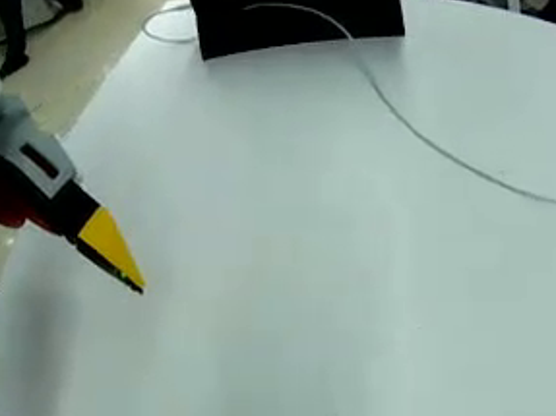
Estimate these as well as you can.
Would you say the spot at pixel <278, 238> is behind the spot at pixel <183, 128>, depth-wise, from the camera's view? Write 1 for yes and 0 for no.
0
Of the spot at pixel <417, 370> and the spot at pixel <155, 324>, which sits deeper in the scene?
spot at pixel <155, 324>
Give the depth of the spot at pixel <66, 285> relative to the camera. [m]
0.270
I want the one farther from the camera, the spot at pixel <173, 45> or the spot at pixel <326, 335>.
spot at pixel <173, 45>
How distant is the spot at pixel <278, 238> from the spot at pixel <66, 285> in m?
0.160
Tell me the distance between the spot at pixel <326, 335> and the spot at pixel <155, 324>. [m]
0.108
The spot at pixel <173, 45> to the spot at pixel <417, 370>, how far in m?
0.443
